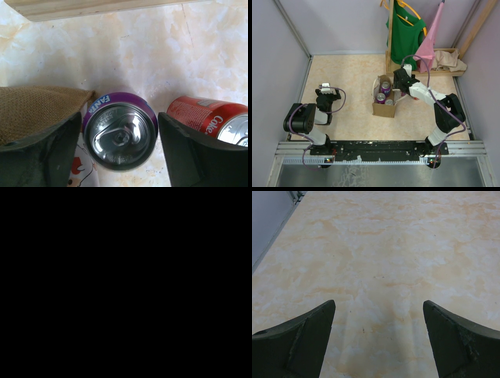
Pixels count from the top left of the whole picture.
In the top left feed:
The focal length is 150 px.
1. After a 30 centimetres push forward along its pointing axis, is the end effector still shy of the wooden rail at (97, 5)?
no
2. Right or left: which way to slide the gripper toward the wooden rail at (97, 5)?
left
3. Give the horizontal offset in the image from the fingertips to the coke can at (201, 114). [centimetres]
7.8 centimetres to the right
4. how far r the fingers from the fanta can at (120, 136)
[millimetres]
36 millimetres
